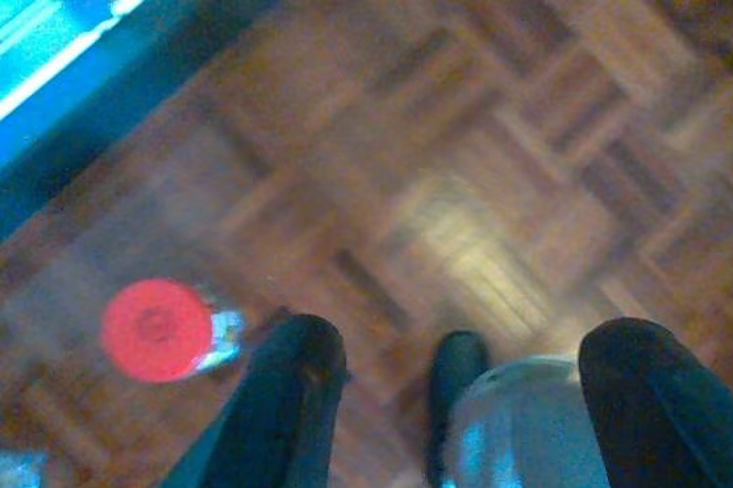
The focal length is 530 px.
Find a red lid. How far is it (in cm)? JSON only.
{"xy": [155, 338], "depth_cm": 48.8}
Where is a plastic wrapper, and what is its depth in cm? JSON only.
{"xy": [21, 470], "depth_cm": 62.0}
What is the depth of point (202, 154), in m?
0.631
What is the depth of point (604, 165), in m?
0.658
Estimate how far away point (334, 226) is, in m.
0.645
